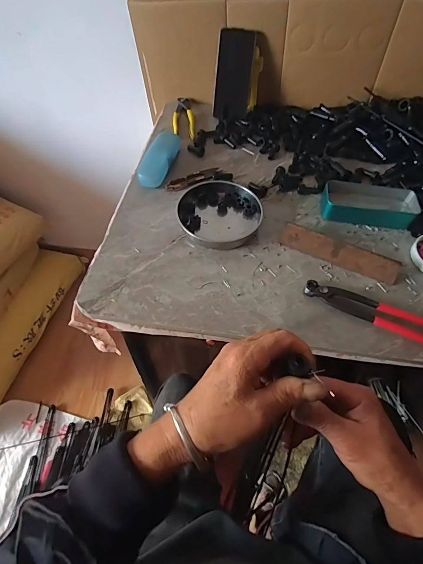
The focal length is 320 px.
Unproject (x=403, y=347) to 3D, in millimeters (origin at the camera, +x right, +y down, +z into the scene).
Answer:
(256, 87, 429)

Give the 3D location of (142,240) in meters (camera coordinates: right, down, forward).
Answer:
(-0.113, -0.067, 0.525)

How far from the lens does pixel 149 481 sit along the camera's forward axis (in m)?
0.228

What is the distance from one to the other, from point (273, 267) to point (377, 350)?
18.3 centimetres

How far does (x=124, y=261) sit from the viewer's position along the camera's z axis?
19.72 inches

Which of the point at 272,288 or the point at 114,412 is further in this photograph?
the point at 114,412

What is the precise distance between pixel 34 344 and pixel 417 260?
122.5cm

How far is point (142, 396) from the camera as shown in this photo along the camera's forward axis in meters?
1.109

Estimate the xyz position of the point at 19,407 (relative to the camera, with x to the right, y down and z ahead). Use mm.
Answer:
(-654, 429, 1096)

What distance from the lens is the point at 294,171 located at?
637mm

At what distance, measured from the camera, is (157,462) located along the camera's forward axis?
0.232 metres

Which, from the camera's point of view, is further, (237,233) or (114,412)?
(114,412)

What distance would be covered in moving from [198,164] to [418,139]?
0.443 m

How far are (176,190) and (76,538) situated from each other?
516mm

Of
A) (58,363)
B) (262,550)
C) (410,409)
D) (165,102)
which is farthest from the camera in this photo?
(58,363)

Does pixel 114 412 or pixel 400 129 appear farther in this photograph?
pixel 114 412

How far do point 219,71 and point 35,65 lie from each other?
0.618m

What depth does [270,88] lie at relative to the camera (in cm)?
75.3

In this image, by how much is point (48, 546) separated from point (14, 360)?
1.081 meters

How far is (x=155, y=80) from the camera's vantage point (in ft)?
2.543

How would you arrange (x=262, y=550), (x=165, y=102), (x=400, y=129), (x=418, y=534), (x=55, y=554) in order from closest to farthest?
(x=55, y=554)
(x=418, y=534)
(x=262, y=550)
(x=400, y=129)
(x=165, y=102)

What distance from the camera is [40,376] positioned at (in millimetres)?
1169

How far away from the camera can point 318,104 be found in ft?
2.501
